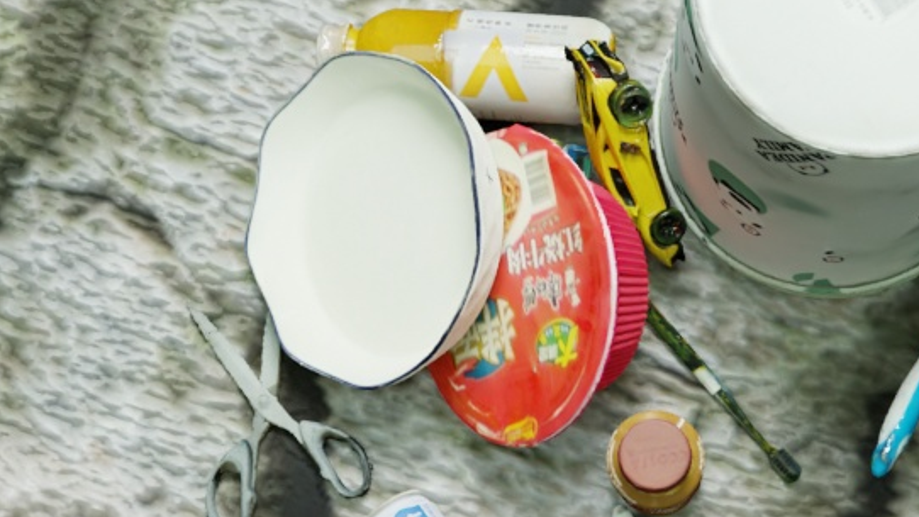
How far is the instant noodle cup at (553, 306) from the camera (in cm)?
95.7
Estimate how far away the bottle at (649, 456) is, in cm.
92.9
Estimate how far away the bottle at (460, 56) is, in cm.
100.2
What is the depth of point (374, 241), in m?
0.939
